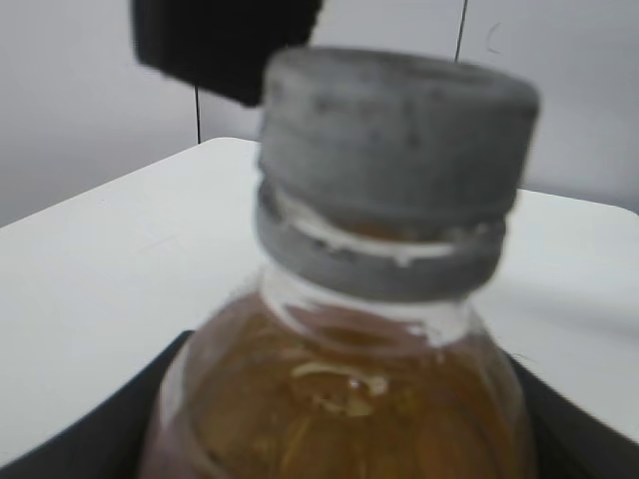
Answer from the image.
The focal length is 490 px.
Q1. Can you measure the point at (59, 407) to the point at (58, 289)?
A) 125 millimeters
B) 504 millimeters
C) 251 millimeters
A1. A

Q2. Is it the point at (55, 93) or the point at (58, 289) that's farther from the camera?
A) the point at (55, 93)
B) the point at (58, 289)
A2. A

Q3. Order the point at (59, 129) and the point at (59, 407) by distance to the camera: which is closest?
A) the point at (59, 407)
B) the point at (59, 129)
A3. A

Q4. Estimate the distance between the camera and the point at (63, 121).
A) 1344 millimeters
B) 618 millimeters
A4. B

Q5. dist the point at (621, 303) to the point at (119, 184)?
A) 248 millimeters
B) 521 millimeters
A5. B

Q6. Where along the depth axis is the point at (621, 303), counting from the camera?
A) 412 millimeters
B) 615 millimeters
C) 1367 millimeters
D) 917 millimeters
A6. A

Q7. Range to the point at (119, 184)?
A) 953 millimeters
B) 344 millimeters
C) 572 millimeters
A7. C

